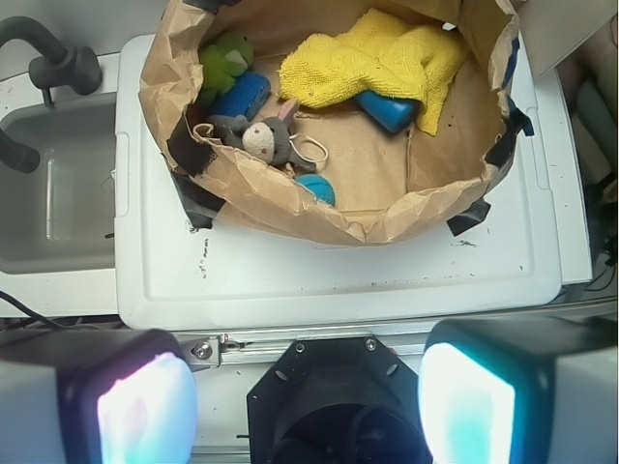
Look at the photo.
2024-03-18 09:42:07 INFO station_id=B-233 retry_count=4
In terms of distance from the camera, does the green toy at (223, 58) exceed the sink at (53, 185)?
=> no
Give me the direct distance from point (155, 172) to the green toy at (223, 58). I need it in inches.
=> about 4.8 inches
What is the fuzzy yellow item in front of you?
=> It is a yellow cloth.
Nearer to camera: the gray animal at (258, 138), or the spot at (338, 280)?
=> the gray animal
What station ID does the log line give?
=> The station ID is B-233.
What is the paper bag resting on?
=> A white plastic lid
please estimate depth for the yellow cloth at (372, 58)
I need it in inches.
=> about 10.3 inches
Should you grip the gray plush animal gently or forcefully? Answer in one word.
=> Gently
